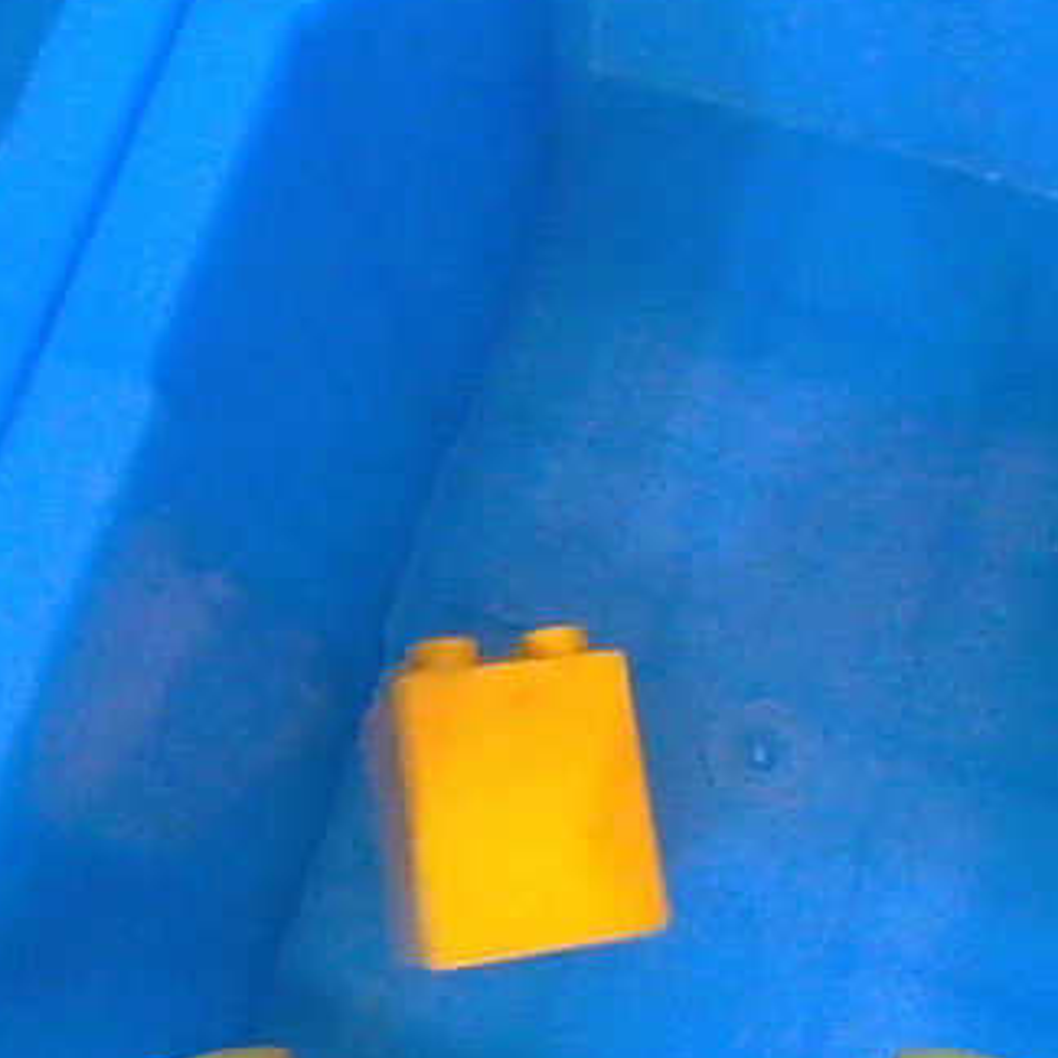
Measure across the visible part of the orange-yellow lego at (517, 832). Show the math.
True size: about 4.0 cm
Opposite edges: (490, 662), (538, 955)
Size in pixels = sqrt((538 - 490)^2 + (955 - 662)^2) = 297 px
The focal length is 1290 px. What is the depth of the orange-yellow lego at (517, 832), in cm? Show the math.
Depth = focal length * true size / size in pixels = 1290 * 4.0 / 297 = 17.4 cm
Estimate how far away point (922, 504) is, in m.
0.214
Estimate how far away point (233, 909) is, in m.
0.170
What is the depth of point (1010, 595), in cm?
21.1
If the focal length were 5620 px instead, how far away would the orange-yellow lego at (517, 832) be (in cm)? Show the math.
Depth = focal length * true size / size in pixels = 5620 * 4.0 / 297 = 75.7 cm
